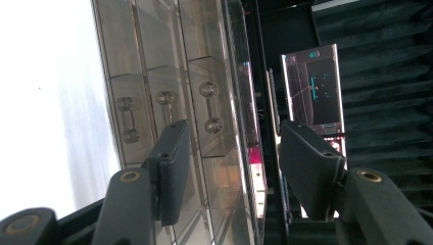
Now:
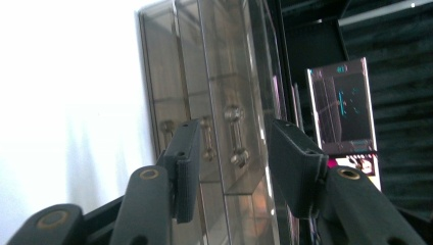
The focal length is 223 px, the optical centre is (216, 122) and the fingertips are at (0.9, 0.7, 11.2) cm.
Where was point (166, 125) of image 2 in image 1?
[124, 102]
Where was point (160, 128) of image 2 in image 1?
[118, 105]
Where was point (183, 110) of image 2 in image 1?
[142, 87]
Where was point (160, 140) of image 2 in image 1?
[119, 118]
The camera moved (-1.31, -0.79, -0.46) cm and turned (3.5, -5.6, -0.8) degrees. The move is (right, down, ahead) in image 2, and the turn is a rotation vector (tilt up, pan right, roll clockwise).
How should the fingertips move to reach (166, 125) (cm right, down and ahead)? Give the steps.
In image 1: (124, 102)
Lens distortion: small
With the camera's turn undone = (124, 102) rotated by (-3.5, 5.6, 0.8) degrees = (149, 115)
Parallax in x = 149 - 166 = -17 px
Pixels from centre = 149 - 216 = -67 px
Depth = (focal length * move right - pixels from centre * move ahead) / parallax = (223 * (-1.31) - (-67) * (-0.46)) / (-17) = (-292.13 - 30.82) / (-17) = -322.95 / (-17) = 19.0 cm
Right of the camera = (x - centre x) * depth / focal length = (166 - 216) * 19.0 / 223 = -4.3 cm
Down from the camera = (y - centre y) * depth / focal length = (125 - 122) * 19.0 / 223 = 0.3 cm
From the fingertips = (right, down, depth) - fingertips = (-4.3, 0.3, 19.0) - (0.9, 0.7, 11.2) = (-5.2, -0.4, 7.8) cm
Is that point where the fingertips would close? no
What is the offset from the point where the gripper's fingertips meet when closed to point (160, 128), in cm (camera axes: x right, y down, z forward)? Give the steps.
In image 1: (118, 105)
Lens distortion: small
With the camera's turn undone = (118, 105) rotated by (-3.5, 5.6, 0.8) degrees = (143, 118)
Parallax in x = 143 - 160 = -17 px
Pixels from centre = 143 - 216 = -73 px
Depth = (focal length * move right - pixels from centre * move ahead) / parallax = (223 * (-1.31) - (-73) * (-0.46)) / (-17) = (-292.13 - 33.58) / (-17) = -325.71 / (-17) = 19.2 cm
Right of the camera = (x - centre x) * depth / focal length = (160 - 216) * 19.2 / 223 = -4.8 cm
Down from the camera = (y - centre y) * depth / focal length = (128 - 122) * 19.2 / 223 = 0.5 cm
From the fingertips = (right, down, depth) - fingertips = (-4.8, 0.5, 19.2) - (0.9, 0.7, 11.2) = (-5.7, -0.2, 8.0) cm
Is that point where the fingertips would close? no
